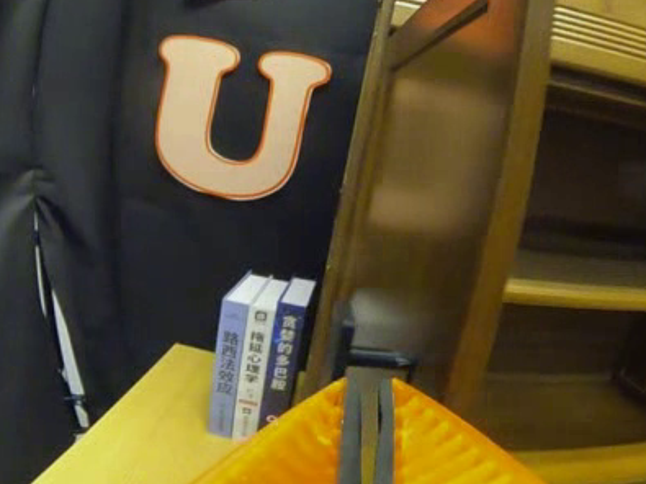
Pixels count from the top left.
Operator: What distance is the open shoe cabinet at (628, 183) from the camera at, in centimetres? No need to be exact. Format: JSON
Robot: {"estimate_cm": 74}
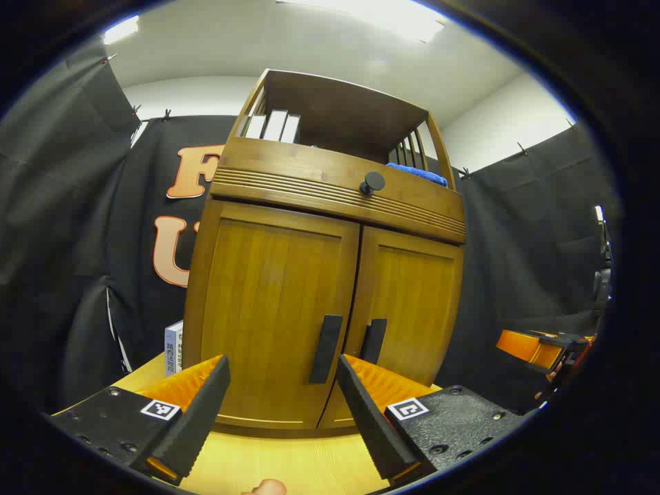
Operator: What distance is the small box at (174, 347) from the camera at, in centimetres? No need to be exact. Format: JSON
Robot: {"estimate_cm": 43}
